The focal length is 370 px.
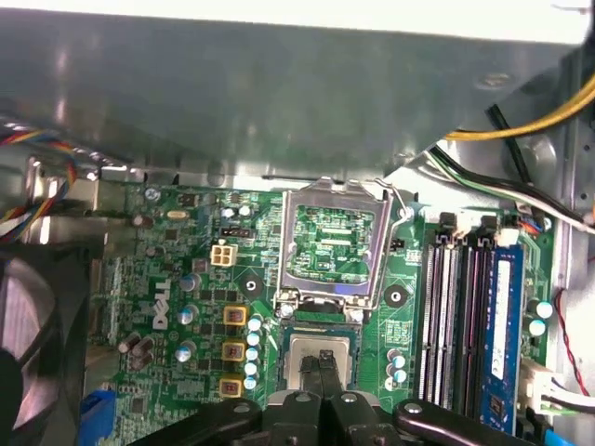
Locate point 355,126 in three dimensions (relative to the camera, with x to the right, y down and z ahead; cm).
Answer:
(1.6, -2.7, 9.9)

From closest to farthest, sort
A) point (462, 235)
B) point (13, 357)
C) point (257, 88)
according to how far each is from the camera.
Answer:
point (257, 88) → point (13, 357) → point (462, 235)

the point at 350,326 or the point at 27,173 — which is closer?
the point at 27,173

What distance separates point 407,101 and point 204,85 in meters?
0.043

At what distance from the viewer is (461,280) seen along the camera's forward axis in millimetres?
187

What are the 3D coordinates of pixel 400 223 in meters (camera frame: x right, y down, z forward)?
(0.053, -0.002, 0.190)

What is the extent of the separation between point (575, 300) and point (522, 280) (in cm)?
6.9

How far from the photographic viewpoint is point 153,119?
0.105 metres

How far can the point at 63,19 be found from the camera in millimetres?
55

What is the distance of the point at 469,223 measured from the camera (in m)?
0.172

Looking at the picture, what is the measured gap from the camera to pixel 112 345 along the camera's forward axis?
0.191 m

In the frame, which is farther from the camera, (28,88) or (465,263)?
(465,263)

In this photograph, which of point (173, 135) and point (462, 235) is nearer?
point (173, 135)

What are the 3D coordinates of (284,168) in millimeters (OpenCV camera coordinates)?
(-6, -27, 170)

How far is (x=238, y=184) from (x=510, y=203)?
14.5 cm

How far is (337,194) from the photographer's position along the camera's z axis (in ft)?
0.536

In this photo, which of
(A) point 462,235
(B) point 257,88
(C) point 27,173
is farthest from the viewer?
(A) point 462,235

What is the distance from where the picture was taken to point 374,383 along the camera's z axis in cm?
18.9

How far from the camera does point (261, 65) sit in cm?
6.6

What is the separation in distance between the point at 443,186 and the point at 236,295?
0.412ft

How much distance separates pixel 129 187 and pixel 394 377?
168 mm

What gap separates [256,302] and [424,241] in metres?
0.093

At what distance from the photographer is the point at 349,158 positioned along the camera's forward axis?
138 mm
